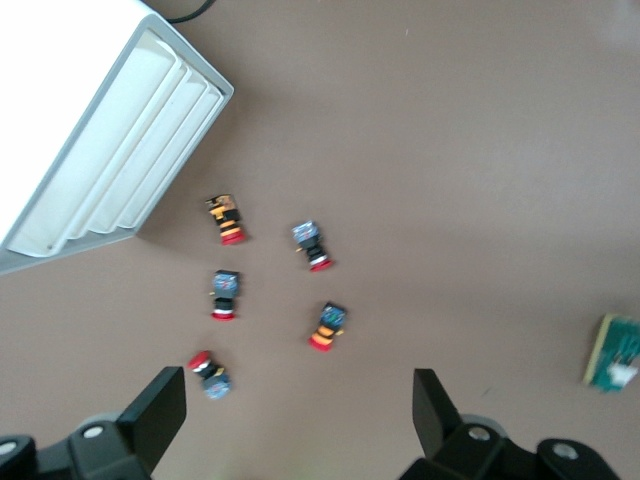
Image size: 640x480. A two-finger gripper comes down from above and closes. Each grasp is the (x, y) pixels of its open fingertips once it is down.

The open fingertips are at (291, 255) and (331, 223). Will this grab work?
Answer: Yes

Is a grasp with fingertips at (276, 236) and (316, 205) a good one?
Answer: No

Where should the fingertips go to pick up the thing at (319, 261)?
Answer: [[296, 251], [326, 239]]

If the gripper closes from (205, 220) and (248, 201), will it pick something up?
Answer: Yes

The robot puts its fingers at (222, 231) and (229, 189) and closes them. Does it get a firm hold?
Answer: No

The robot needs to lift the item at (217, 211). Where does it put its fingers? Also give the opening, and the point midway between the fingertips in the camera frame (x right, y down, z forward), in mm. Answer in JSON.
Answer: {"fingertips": [[211, 221], [246, 210]], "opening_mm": 59, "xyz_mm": [-148, -44, 610]}

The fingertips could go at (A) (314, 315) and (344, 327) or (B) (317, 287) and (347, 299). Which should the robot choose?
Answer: A

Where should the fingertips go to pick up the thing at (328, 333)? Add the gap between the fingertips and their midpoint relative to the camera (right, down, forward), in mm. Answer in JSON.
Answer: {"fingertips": [[313, 317], [342, 330]], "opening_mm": 53, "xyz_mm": [8, 132, 640]}

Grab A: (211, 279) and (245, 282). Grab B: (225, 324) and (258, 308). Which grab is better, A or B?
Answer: A

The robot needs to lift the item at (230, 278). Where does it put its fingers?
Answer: [[211, 292], [243, 296]]

